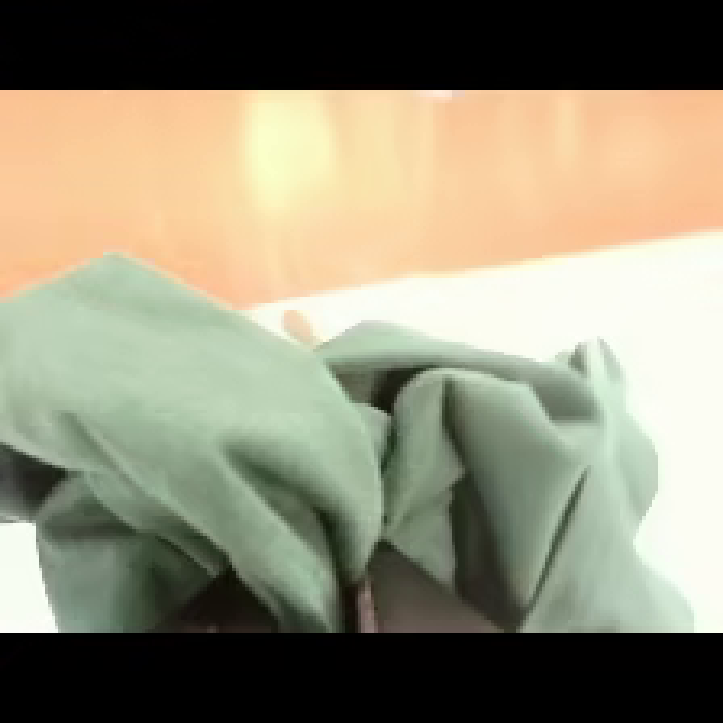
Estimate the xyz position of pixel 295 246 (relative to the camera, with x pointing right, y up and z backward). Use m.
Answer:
(-0.015, 0.129, -0.614)

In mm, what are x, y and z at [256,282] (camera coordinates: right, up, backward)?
(-47, 97, -602)

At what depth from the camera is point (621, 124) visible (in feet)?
2.163

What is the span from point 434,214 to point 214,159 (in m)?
0.192

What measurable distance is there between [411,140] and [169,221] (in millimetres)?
220

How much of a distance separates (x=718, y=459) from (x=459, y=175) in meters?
0.305

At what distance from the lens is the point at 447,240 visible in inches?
24.51

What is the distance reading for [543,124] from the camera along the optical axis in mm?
653

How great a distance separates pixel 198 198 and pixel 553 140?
31.4 cm

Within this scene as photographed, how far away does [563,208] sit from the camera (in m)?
0.638

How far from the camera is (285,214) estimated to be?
62.2 centimetres

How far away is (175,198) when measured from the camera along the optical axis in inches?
24.47

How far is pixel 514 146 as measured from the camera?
0.653 meters

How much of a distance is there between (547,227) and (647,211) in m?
0.091

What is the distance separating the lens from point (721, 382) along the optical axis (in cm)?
56.2

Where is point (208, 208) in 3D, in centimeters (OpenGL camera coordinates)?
(-8.9, 16.3, -62.1)

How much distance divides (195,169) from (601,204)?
0.348 metres

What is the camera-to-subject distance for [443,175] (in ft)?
2.075
